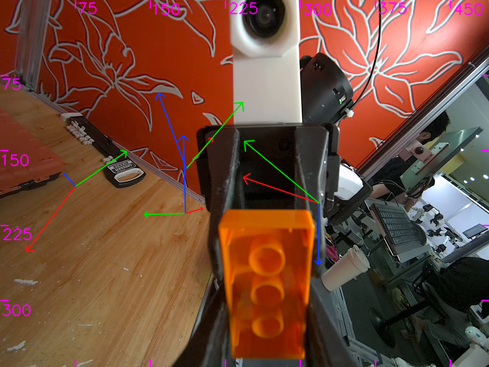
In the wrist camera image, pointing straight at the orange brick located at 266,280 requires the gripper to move up.
